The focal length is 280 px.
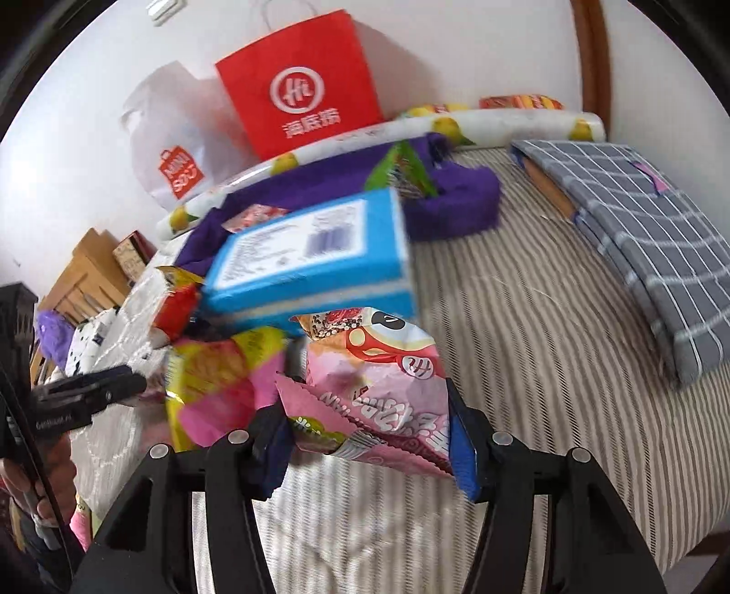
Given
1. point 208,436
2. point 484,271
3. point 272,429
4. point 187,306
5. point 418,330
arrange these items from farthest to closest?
point 484,271
point 187,306
point 208,436
point 418,330
point 272,429

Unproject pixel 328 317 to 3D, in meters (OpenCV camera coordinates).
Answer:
(-0.017, 0.003, 0.112)

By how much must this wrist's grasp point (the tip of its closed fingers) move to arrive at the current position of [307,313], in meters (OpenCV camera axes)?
(-0.043, -0.035, 0.054)

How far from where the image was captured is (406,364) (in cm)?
8.9

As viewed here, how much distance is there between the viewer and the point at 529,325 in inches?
6.36

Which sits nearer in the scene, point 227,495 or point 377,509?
point 227,495

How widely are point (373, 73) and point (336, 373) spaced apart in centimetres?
54.7

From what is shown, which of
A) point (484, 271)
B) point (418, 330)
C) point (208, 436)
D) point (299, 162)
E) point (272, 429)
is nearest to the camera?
point (272, 429)

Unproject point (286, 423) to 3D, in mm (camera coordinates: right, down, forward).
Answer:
(-29, 38, 87)

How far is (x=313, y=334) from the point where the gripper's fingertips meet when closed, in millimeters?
41

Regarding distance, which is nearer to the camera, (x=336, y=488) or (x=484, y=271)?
(x=336, y=488)

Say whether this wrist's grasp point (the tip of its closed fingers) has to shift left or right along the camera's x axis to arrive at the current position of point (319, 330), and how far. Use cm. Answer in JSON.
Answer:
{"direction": "left", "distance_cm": 2.1}

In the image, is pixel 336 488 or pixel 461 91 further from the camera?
pixel 461 91

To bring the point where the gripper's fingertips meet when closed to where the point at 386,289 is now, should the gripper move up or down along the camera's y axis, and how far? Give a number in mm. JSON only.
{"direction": "up", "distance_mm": 49}

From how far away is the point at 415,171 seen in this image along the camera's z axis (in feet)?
0.831

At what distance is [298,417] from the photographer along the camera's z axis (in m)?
0.088

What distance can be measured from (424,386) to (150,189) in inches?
25.64

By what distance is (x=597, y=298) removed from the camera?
15.7 centimetres

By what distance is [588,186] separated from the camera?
0.182 metres

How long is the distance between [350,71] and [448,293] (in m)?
0.374

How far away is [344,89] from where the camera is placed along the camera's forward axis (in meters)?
0.331

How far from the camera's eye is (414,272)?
21.9 centimetres

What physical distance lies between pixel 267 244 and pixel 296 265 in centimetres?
4.5

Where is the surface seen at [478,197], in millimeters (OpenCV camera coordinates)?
(88, -93, 206)

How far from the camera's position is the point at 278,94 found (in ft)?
1.083

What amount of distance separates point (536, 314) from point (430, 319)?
0.074 m

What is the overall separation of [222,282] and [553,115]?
50.3 cm
